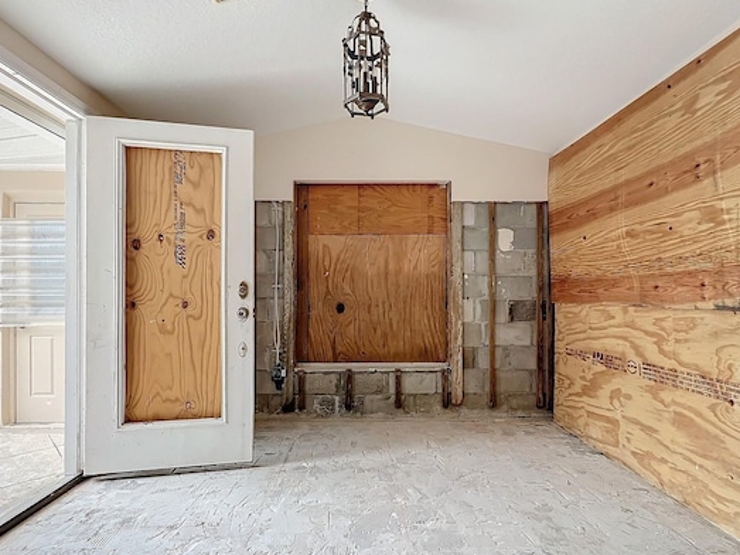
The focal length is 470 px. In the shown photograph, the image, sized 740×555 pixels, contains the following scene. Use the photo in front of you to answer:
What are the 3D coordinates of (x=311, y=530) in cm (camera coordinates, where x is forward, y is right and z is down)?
(198, -25, 108)

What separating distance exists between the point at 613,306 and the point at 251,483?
2371 millimetres

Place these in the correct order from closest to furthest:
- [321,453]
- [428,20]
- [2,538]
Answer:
[2,538] → [428,20] → [321,453]

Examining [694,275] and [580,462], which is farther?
[580,462]

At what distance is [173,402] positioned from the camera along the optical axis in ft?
8.93

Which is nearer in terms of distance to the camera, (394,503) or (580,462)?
(394,503)

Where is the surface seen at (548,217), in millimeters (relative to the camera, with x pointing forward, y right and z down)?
(3984, 1483, -494)

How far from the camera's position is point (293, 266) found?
4.01 meters

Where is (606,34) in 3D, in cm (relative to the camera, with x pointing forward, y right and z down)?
(233, 113, -115)

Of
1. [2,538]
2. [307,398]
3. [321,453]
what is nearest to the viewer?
[2,538]

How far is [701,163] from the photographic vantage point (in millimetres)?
2196

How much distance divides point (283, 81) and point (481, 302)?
2.28 metres

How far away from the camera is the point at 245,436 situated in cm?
277

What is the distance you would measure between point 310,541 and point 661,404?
187cm

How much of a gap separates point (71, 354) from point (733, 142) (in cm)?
337

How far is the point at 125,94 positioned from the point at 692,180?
3147mm

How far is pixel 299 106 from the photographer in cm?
362

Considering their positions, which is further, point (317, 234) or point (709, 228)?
point (317, 234)

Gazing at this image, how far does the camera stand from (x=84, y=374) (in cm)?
256

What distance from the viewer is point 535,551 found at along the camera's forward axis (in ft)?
5.94

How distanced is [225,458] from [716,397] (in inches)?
99.0

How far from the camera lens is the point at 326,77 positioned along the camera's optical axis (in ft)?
10.5

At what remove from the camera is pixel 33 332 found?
3.89m
